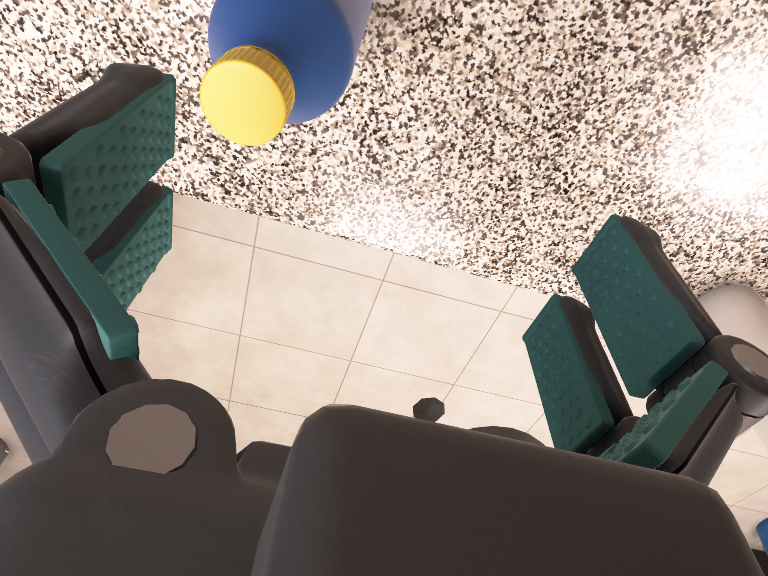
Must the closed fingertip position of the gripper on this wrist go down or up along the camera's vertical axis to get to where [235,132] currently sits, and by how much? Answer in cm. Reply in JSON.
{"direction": "up", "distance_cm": 4.7}

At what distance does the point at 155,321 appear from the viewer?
6.128 ft

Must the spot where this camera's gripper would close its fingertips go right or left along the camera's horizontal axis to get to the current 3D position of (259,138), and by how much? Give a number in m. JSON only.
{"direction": "left", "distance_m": 0.050}

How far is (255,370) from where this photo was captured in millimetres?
2036

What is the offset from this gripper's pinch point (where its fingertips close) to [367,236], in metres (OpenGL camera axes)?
(-0.018, 0.041, -0.406)

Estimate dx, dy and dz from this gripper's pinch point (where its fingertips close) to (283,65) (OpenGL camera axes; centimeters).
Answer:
(-4.0, 7.4, -6.1)

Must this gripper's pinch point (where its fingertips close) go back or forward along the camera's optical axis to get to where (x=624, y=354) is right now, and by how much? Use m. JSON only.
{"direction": "back", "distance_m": 0.024}

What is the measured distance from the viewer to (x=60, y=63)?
0.43m

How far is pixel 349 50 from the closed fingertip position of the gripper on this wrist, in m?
0.15

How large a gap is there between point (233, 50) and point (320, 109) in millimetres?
68

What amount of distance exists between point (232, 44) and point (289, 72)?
2.9 centimetres

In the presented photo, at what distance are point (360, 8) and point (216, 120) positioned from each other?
14.4 centimetres

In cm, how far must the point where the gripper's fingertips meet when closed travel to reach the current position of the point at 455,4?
33.7

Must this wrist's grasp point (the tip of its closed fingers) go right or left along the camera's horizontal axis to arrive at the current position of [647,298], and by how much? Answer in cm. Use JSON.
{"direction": "right", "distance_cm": 5.9}

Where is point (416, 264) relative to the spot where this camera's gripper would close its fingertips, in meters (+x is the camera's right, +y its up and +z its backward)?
(0.111, 0.063, -1.500)

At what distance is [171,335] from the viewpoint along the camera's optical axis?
75.42 inches

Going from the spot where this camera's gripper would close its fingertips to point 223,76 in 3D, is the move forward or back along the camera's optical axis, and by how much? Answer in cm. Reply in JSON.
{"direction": "forward", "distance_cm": 4.7}

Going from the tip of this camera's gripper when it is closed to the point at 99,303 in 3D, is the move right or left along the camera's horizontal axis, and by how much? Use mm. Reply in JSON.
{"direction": "left", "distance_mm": 34}

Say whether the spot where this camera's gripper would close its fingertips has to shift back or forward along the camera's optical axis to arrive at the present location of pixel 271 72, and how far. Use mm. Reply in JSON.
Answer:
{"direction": "forward", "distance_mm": 50}

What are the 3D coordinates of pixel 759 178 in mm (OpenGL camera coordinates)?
(370, 108, -477)
